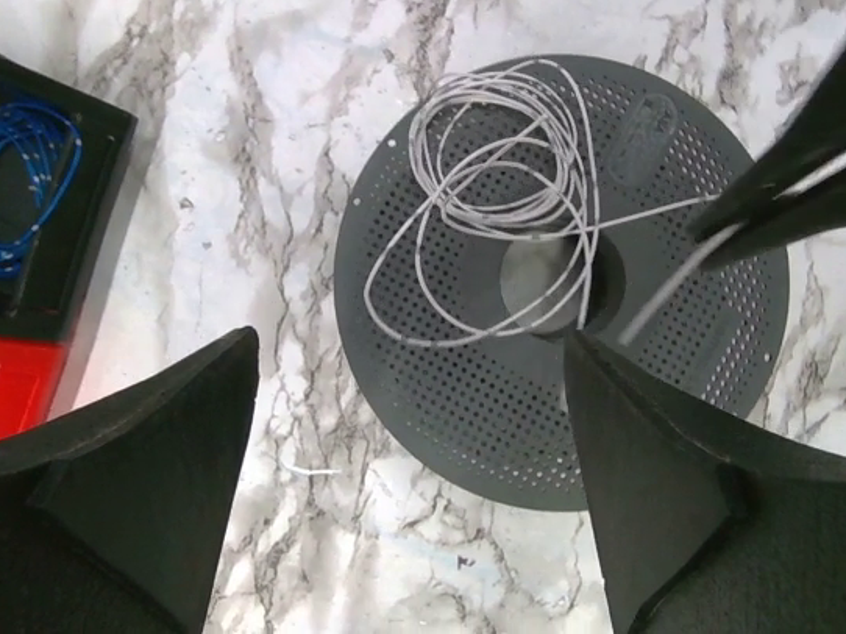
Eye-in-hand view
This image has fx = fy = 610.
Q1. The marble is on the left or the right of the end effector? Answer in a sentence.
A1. Relative to the gripper, the marble is on the left.

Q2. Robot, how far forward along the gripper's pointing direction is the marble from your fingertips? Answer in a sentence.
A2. The gripper's remaining advance to be level with the marble is 239 millimetres.

